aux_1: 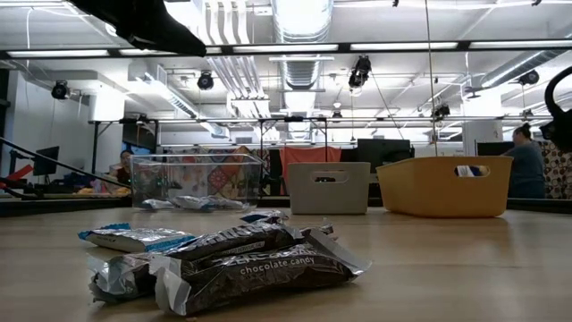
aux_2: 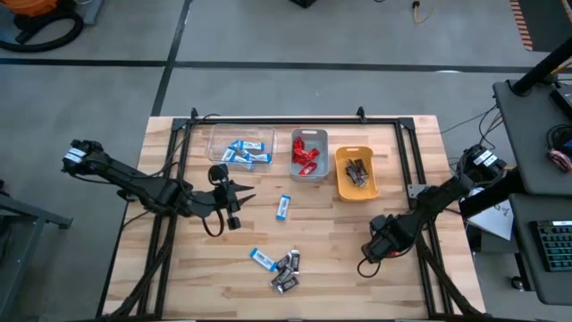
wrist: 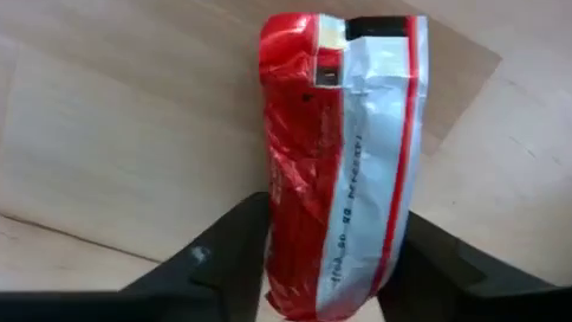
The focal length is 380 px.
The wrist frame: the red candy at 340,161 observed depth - 7 cm
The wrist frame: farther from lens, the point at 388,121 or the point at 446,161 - the point at 446,161
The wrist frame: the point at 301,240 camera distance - 8 cm
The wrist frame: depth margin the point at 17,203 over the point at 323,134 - 3 cm
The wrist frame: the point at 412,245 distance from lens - 8 cm
